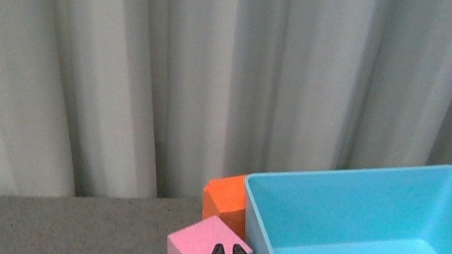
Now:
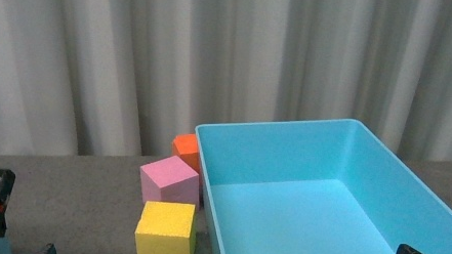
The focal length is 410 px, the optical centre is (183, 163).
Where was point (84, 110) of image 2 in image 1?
[84, 138]
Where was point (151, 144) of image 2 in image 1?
[169, 182]
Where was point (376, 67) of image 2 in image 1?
out of view
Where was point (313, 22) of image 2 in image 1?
[393, 28]
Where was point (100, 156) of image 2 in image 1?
[105, 198]
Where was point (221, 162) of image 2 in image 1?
[274, 220]
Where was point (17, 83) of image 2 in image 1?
out of view
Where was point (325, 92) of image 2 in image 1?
[400, 120]
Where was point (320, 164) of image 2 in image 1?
[402, 221]
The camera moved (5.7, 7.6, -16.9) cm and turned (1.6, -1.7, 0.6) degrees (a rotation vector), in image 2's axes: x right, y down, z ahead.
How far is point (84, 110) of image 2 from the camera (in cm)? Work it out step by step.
In image 1: (84, 138)
Lens distortion: small
Without the rotation = (84, 138) rotated by (-1.6, 1.7, -0.6) degrees = (97, 151)
Shift in y = 151 − 110 = 41 px
Pixels from centre = 151 − 163 = -12 px
Depth = (focal length × move down − pixels from centre × move ahead) ÷ shift = (410 × 7.6 − (-12) × (-16.9)) ÷ 41 = (3116 − 202.8) ÷ 41 = 2913.2 ÷ 41 = 71.1 cm
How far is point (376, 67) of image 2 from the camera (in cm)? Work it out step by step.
In image 1: out of view, so can't triangulate
Depth ≈ 67.6 cm
